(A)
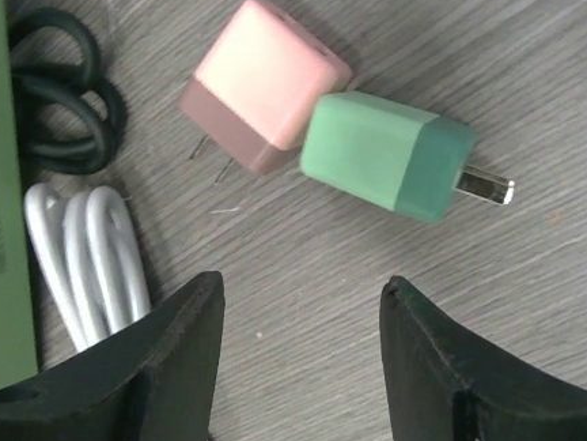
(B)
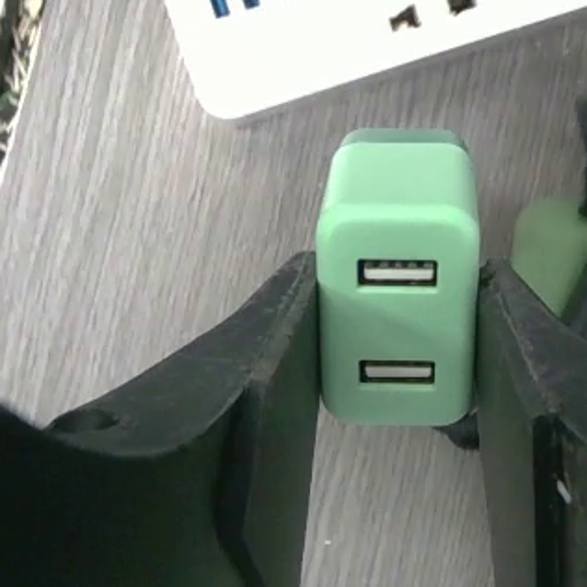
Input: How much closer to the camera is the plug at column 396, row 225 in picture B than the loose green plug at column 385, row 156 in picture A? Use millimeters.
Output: 45
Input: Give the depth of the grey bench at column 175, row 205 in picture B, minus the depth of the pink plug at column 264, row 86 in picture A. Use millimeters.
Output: 82
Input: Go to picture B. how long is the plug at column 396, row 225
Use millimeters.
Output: 52
